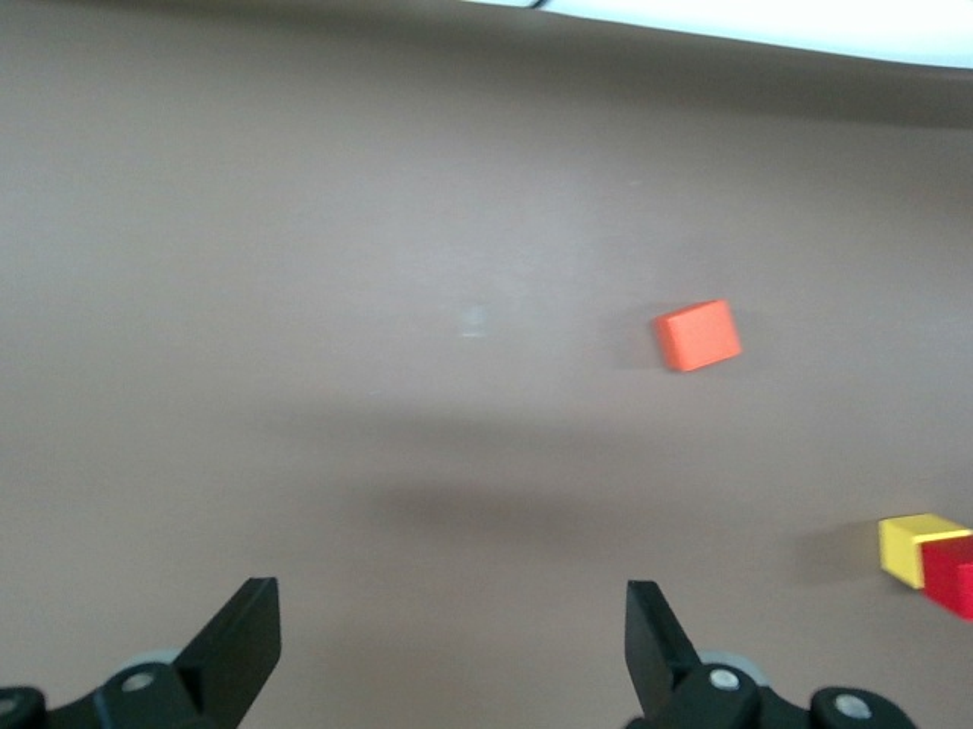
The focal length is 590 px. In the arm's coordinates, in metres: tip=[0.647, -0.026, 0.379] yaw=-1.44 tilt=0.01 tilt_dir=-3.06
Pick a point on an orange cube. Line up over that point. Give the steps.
Orange cube: pixel (700, 336)
Where the gripper would land: (481, 397)
Gap right in the image: about 0.188 m
Gap up in the image: about 0.056 m
Image right, in the arm's axes = (cos(yaw), sin(yaw)) = (cos(-1.44), sin(-1.44)) = (0.130, -0.991)
Image up, in the arm's axes = (-sin(yaw), cos(yaw)) = (0.991, 0.130)
Move = gap right * image right + gap up * image up = 0.188 * (0.130, -0.991) + 0.056 * (0.991, 0.130) = (0.080, -0.179) m
New position = tip + move = (0.647, -0.026) + (0.080, -0.179) = (0.727, -0.205) m
Length of the move = sqrt(0.080^2 + (-0.179)^2) = 0.196 m
Lined up before the move (within 0.02 m)? 0.196 >= 0.02, so no
